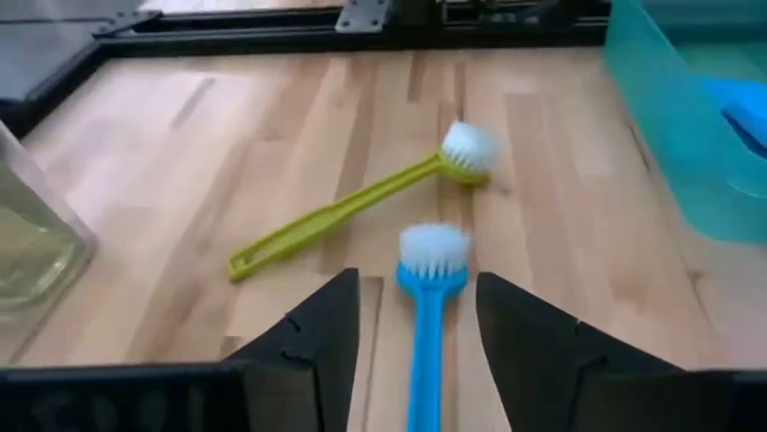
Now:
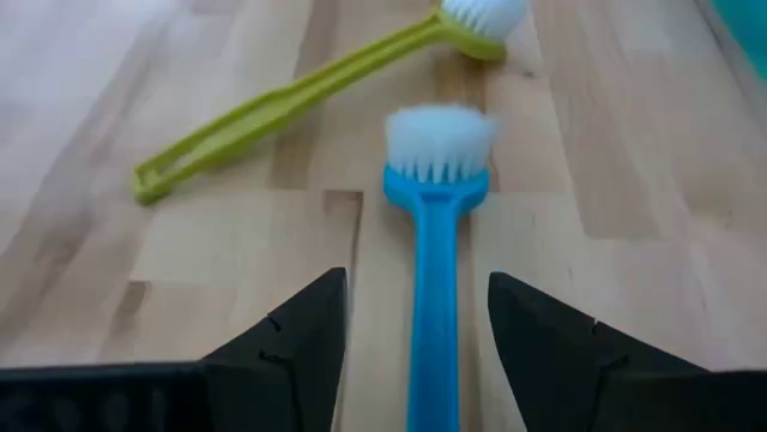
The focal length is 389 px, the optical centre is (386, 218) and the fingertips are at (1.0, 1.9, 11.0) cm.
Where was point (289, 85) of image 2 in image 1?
[333, 204]
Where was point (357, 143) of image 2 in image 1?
[379, 244]
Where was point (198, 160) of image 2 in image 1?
[271, 254]
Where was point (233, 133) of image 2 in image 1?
[295, 236]
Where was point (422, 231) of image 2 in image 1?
[420, 310]
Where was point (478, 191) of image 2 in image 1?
[459, 283]
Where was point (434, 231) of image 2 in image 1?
[428, 310]
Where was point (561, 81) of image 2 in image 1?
[528, 197]
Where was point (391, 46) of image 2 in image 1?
[405, 177]
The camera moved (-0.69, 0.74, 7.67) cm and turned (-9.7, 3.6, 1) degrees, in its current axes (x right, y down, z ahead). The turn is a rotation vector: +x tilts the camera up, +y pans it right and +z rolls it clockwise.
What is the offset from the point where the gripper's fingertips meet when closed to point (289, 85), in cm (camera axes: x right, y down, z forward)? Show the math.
In image 1: (333, 204)
Lens distortion: small
With the camera's turn undone = (333, 204) rotated by (9.7, -3.6, -1) degrees = (306, 138)
Parallax in y = 138 - 85 = 53 px
Pixels from centre = 138 - 218 = -80 px
Depth = (focal length · move down - pixels from centre · move ahead) / parallax = (389 · 0.74 - (-80) · 7.67) / 53 = (287.86 - (-613.6)) / 53 = 901.46 / 53 = 17.0 cm
Right of the camera = (x - centre x) · depth / focal length = (289 - 386) · 17.0 / 389 = -4.2 cm
Down from the camera = (y - centre y) · depth / focal length = (85 - 218) · 17.0 / 389 = -5.8 cm
From the fingertips = (right, down, depth) - fingertips = (-4.2, -5.8, 17.0) - (1.0, 1.9, 11.0) = (-5.2, -7.7, 6.0) cm
Between the fingers? no
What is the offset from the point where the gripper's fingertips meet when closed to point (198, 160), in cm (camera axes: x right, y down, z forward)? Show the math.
In image 1: (271, 254)
Lens distortion: small
With the camera's turn undone = (271, 254) rotated by (9.7, -3.6, -1) degrees = (244, 190)
Parallax in x = 244 - 198 = 46 px
Pixels from centre = 244 - 386 = -142 px
Depth = (focal length · move right - pixels from centre · move ahead) / parallax = (389 · (-0.69) - (-142) · 7.67) / 46 = (-268.41 - (-1089.14)) / 46 = 820.73 / 46 = 17.8 cm
Right of the camera = (x - centre x) · depth / focal length = (198 - 386) · 17.8 / 389 = -8.6 cm
Down from the camera = (y - centre y) · depth / focal length = (160 - 218) · 17.8 / 389 = -2.7 cm
From the fingertips = (right, down, depth) - fingertips = (-8.6, -2.7, 17.8) - (1.0, 1.9, 11.0) = (-9.6, -4.6, 6.8) cm
Between the fingers? no
